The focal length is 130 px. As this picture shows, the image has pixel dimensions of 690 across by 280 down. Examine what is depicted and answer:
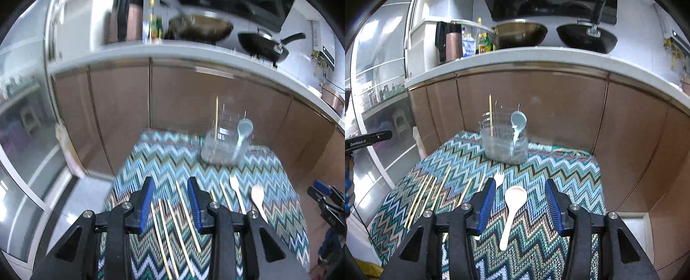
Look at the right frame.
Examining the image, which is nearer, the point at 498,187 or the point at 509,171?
the point at 498,187

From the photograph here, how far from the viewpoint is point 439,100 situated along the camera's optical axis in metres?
0.549

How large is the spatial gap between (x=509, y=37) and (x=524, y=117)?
0.469 m

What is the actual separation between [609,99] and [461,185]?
1.654 ft

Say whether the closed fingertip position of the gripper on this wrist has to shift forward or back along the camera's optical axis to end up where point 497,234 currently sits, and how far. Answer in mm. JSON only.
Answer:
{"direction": "forward", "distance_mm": 92}

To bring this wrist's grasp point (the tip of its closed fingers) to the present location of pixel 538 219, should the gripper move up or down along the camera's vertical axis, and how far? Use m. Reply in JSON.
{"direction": "down", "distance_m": 0.117}

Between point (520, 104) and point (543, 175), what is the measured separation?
0.249m

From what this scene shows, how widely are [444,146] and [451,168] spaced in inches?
6.35

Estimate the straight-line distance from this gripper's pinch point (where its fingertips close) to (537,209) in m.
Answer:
0.178

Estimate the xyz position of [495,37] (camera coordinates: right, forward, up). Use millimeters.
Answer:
(-123, 480, 538)

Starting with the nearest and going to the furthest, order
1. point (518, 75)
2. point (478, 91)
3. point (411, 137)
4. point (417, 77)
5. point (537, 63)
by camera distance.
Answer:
point (537, 63), point (518, 75), point (478, 91), point (417, 77), point (411, 137)

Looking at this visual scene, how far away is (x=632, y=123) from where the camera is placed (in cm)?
32.8

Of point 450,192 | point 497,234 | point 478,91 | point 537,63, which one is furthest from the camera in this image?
point 478,91

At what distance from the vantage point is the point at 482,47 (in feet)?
2.144

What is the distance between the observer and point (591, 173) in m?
0.347

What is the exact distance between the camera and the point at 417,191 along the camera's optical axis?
29.1 cm

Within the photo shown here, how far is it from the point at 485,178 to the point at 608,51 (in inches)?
29.37

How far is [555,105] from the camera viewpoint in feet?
1.324

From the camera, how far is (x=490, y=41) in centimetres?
69.5

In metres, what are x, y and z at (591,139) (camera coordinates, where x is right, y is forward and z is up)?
(0.249, 0.422, 0.028)

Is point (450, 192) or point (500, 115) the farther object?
point (500, 115)

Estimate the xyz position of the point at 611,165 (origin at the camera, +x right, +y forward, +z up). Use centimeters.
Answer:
(36.6, 44.3, -7.4)

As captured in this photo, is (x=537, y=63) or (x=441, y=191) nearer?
(x=441, y=191)

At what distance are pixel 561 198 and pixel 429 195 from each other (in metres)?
0.358

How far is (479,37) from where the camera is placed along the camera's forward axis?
605 millimetres

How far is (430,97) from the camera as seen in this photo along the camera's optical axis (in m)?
0.559

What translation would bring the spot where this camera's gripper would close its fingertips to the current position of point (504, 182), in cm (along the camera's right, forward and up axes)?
(-4.1, 21.2, -5.7)
